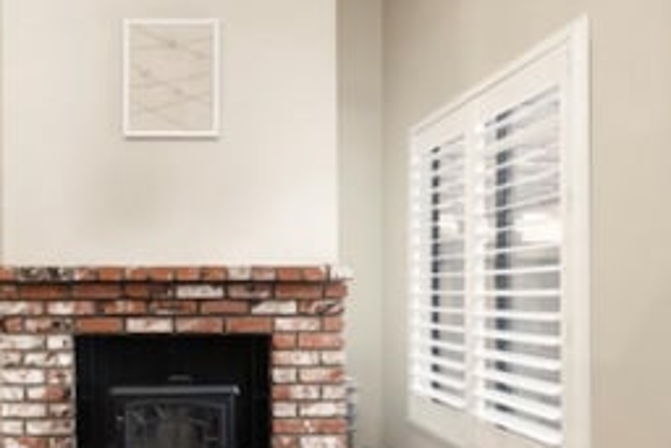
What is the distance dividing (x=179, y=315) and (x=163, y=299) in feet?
0.31

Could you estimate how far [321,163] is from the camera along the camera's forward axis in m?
3.27

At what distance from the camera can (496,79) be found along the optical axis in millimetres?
2836

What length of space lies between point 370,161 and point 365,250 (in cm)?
49

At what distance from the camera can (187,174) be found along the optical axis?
311cm

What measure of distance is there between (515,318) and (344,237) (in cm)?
155

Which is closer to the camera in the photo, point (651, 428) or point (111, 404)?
point (651, 428)

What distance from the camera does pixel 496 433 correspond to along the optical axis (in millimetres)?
2743

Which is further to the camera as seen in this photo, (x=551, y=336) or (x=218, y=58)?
(x=218, y=58)

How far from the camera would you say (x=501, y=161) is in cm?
288

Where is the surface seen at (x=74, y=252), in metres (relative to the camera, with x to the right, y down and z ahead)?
(-1.14, 0.12, 2.92)

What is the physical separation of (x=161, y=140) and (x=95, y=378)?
1111 millimetres

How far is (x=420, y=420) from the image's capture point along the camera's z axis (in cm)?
345

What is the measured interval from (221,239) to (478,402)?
4.01ft

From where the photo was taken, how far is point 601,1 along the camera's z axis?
230cm

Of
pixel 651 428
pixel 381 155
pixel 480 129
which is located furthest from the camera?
pixel 381 155

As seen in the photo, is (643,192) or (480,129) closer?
(643,192)

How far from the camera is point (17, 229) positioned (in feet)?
9.41

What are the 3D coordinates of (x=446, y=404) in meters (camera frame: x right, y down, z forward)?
(0.44, 0.79, 3.21)

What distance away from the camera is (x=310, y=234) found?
3229mm

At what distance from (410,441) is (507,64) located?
1852mm

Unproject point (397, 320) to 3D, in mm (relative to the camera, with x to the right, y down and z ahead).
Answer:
(281, 518, 3865)

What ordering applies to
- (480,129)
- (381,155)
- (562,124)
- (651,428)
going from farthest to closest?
(381,155)
(480,129)
(562,124)
(651,428)
